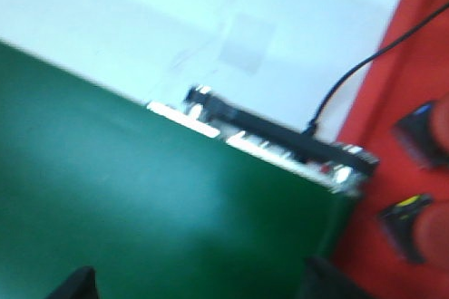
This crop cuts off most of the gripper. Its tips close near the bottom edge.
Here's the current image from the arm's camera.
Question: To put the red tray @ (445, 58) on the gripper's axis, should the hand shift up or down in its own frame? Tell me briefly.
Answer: Shift up.

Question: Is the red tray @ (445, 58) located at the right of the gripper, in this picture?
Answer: yes

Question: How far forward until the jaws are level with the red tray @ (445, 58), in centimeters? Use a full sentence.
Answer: The forward distance from the fingertips along the gripper's axis to the red tray @ (445, 58) is 20.8 centimeters.

